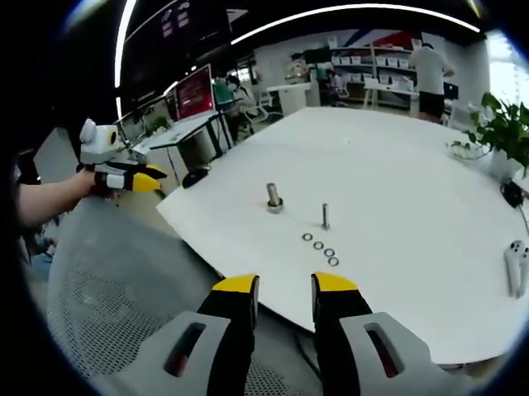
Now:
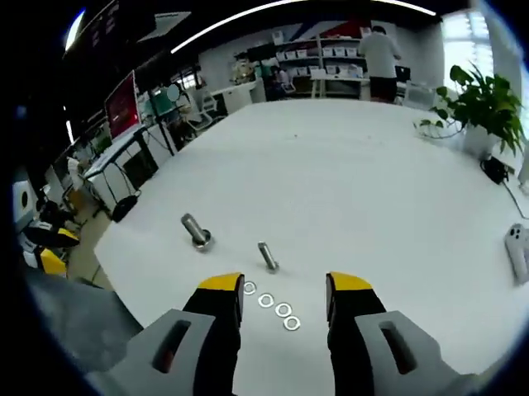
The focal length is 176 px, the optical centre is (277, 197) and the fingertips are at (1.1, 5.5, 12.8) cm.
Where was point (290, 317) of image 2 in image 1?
[334, 257]
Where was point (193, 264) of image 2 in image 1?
[265, 221]
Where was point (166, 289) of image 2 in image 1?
[239, 237]
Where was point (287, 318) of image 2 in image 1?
[331, 258]
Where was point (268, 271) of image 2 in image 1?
[322, 228]
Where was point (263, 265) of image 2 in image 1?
[319, 224]
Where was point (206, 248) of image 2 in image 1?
[277, 211]
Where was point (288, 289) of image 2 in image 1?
[335, 241]
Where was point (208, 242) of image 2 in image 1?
[280, 206]
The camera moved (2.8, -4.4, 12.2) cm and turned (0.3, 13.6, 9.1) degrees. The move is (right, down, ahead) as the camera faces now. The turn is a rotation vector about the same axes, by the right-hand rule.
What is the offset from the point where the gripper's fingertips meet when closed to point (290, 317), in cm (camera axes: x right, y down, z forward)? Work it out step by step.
Match in image 1: (334, 257)
Lens distortion: too large to triangulate
Depth ≈ 16.6 cm
Right of the camera ≈ 1.5 cm
Down from the camera ≈ 13.7 cm
Offset = (right, down, depth) - fingertips = (1.5, 13.7, 16.6) - (1.1, 5.5, 12.8) = (0.4, 8.2, 3.8) cm
Between the fingers? no
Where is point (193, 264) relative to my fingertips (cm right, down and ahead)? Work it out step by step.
Match in image 1: (265, 221)
Lens distortion: too large to triangulate
Depth ≈ 23.8 cm
Right of the camera ≈ -13.2 cm
Down from the camera ≈ 10.5 cm
Offset = (right, down, depth) - fingertips = (-13.2, 10.5, 23.8) - (1.1, 5.5, 12.8) = (-14.3, 5.0, 11.0) cm
Between the fingers? no
